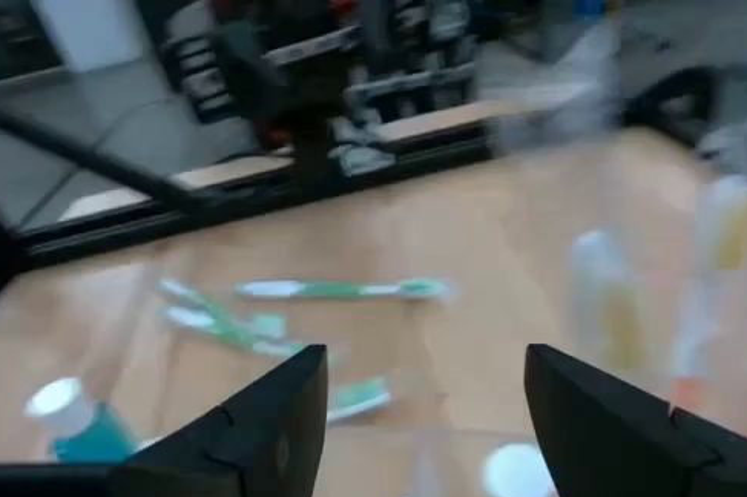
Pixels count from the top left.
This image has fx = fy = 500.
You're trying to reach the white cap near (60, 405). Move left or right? left
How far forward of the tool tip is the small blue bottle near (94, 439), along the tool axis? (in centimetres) approx. 11.1 centimeters
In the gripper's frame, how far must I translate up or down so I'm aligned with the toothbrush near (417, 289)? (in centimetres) 8.7 centimeters down
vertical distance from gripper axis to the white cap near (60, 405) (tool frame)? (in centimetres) 8.5 centimeters down
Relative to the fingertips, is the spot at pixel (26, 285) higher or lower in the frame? higher
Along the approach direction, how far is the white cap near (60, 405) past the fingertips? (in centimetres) approx. 10.4 centimeters
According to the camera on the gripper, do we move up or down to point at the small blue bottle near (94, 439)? down
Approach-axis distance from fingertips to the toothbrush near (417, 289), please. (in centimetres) approx. 26.1 centimeters
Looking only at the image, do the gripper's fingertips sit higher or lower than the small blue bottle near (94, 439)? higher
